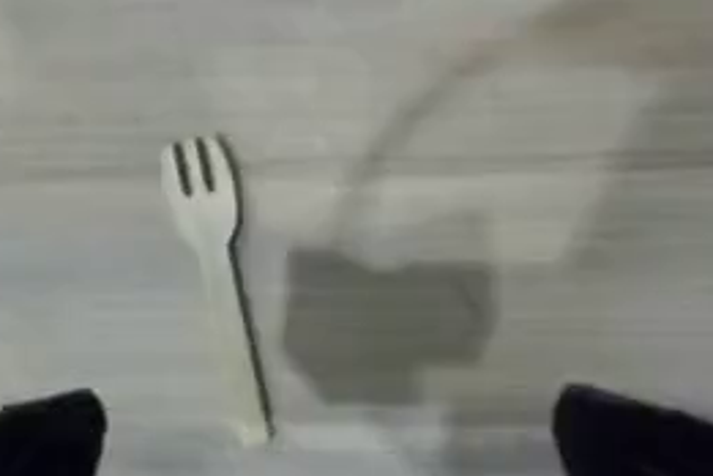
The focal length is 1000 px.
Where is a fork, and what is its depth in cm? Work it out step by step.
Pixel: (203, 190)
Opposite edges: (188, 142), (272, 434)
Size in pixels = √((272 - 188)² + (434 - 142)²) = 304 px
Real size ≈ 10.8 cm
Distance = focal length · real size / size in pixels = 1000 · 10.8 / 304 = 35.5 cm
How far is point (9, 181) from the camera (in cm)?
36.7
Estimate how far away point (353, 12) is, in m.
0.332
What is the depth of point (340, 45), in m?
0.335
